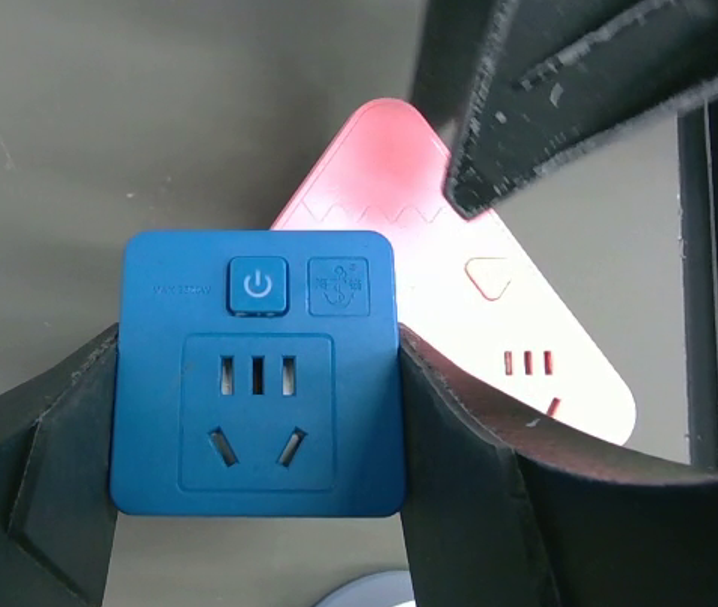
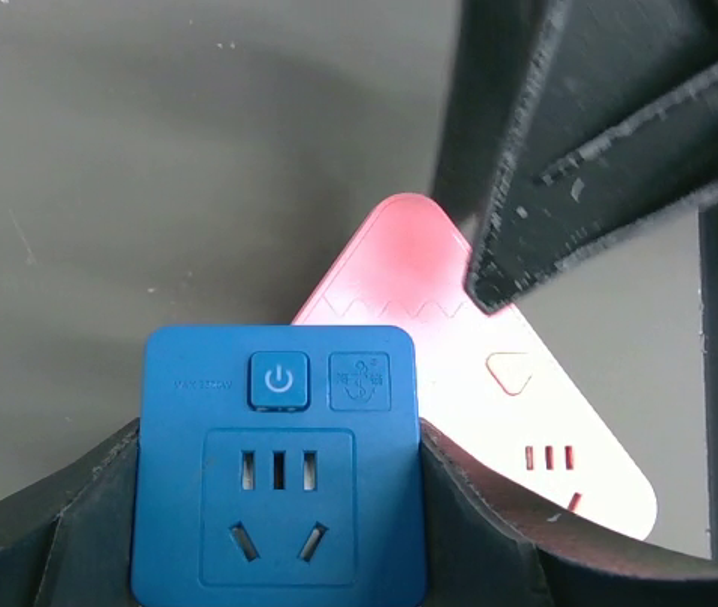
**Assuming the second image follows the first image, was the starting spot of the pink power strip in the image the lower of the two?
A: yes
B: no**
B

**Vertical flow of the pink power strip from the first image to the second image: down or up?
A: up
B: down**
B

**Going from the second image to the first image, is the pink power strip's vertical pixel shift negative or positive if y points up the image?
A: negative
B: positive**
B

